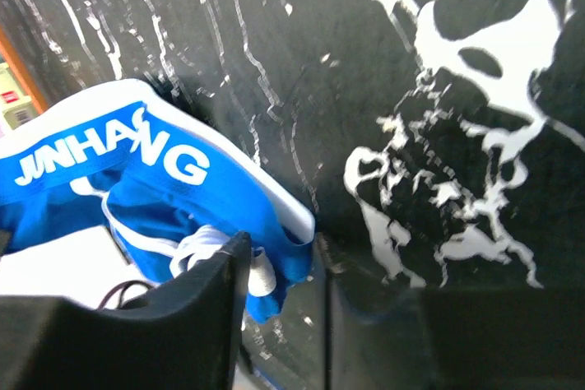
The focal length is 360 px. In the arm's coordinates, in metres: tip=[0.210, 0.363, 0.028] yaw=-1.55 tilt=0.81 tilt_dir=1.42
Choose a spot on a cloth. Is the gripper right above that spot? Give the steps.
Cloth: at (114, 163)
Spot straight below the gripper: (279, 238)
Offset right in the picture ~ -0.121 m
Offset up in the picture ~ -0.015 m, after correcting for the viewing angle (in raw pixels, the point is above the landing spot)
Picture right, in the arm's axes = (cos(yaw), sin(yaw)) = (cos(-1.55), sin(-1.55)) = (0.021, -1.000)
Picture up, in the arm's axes = (-sin(yaw), cos(yaw)) = (1.000, 0.021)
Move = offset right * picture right + offset up * picture up = -0.121 * (0.021, -1.000) + (-0.015) * (1.000, 0.021) = (-0.018, 0.121) m
Goal = tip + move = (0.210, 0.363) + (-0.018, 0.121) = (0.192, 0.484) m
Distance to move = sqrt((-0.018)**2 + 0.121**2) = 0.122 m
Lined up (within 0.02 m)? 0.122 >= 0.02, so no
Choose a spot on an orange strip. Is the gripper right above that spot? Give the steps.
Orange strip: at (6, 52)
Spot straight below the gripper: (279, 238)
Offset right in the picture ~ -0.377 m
Offset up in the picture ~ -0.019 m, after correcting for the viewing angle (in raw pixels, the point is above the landing spot)
Picture right, in the arm's axes = (cos(yaw), sin(yaw)) = (cos(-1.55), sin(-1.55)) = (0.021, -1.000)
Picture up, in the arm's axes = (-sin(yaw), cos(yaw)) = (1.000, 0.021)
Move = offset right * picture right + offset up * picture up = -0.377 * (0.021, -1.000) + (-0.019) * (1.000, 0.021) = (-0.027, 0.377) m
Goal = tip + move = (0.210, 0.363) + (-0.027, 0.377) = (0.183, 0.740) m
Distance to move = sqrt((-0.027)**2 + 0.377**2) = 0.378 m
Lined up (within 0.02 m)? 0.378 >= 0.02, so no
